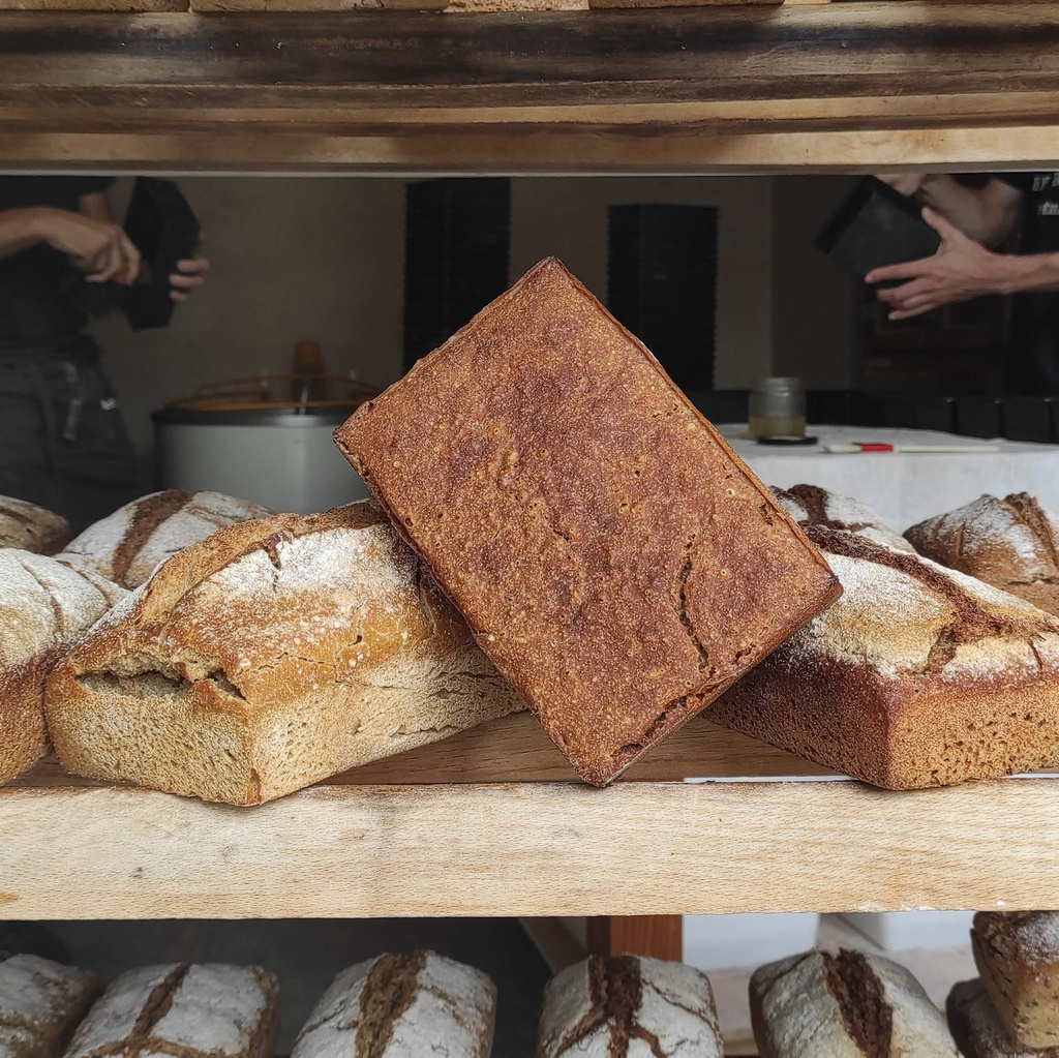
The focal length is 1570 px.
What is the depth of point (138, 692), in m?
0.77
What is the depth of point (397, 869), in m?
0.75
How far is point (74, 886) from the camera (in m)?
0.75
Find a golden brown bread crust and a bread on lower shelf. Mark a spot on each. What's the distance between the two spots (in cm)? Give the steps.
Golden brown bread crust: at (585, 520), depth: about 74.4 cm
Bread on lower shelf: at (272, 662), depth: about 74.4 cm
Gap in the image plane: about 16.3 cm
Depth gap = 74.4 - 74.4 = 0.0 cm
Distance = sqrt(gap in the image plane^2 + depth gap^2) = sqrt(16.3^2 + 0.0^2) = 16.3 cm
